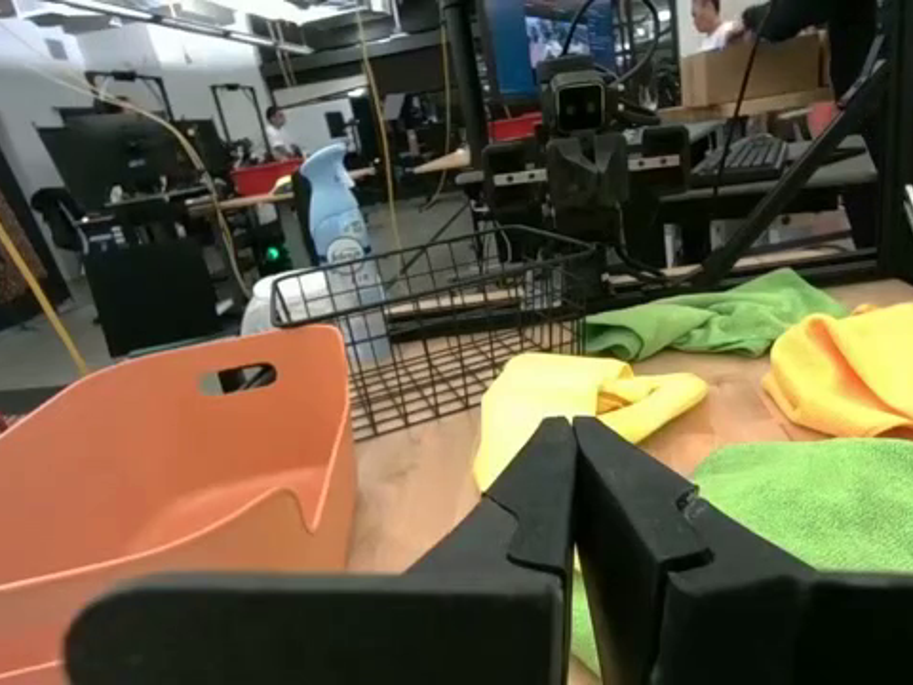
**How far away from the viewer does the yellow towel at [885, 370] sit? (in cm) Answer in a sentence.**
Measured from the camera, the yellow towel at [885, 370] is 46.3 centimeters away.

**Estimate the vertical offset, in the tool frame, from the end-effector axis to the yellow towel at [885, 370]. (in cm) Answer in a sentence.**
The gripper's vertical error to the yellow towel at [885, 370], expressed in its own frame, is 11.7 centimeters down.

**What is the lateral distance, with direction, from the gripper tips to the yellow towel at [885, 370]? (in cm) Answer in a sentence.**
The horizontal offset in the image from the tool tip to the yellow towel at [885, 370] is 26.7 centimeters right.

